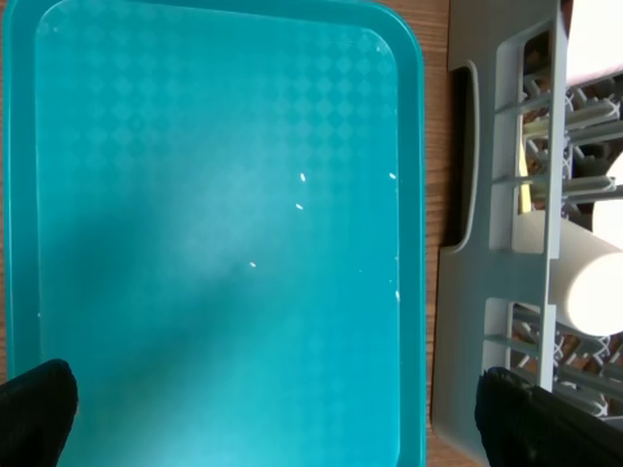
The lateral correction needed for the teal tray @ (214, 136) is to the left.
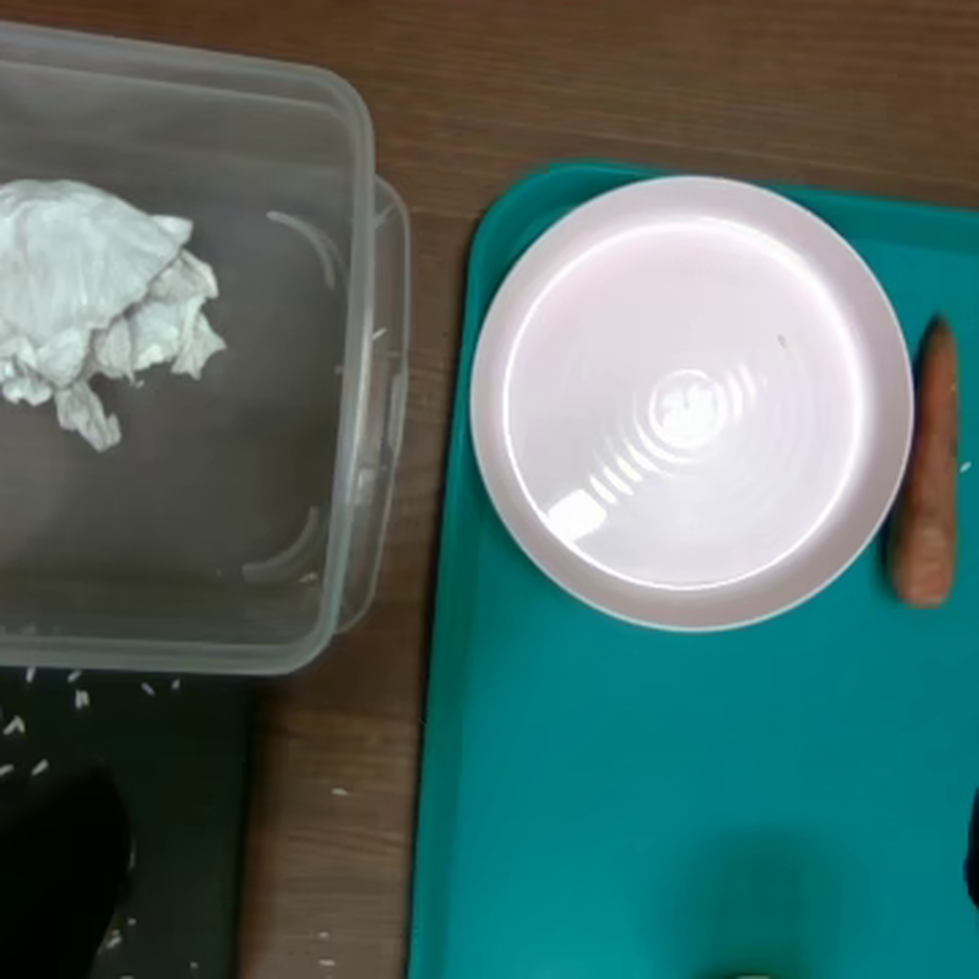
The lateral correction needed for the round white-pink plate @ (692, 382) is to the right.
